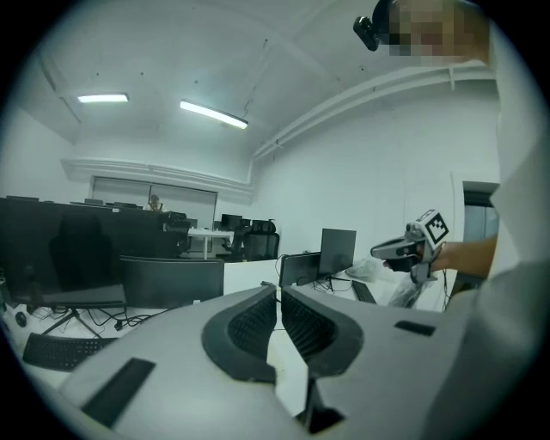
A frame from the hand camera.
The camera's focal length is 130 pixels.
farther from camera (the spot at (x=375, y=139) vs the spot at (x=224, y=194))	the spot at (x=224, y=194)
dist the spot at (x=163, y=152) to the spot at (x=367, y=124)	420 cm
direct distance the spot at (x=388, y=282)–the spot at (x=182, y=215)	331 cm
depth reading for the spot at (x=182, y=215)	223 cm
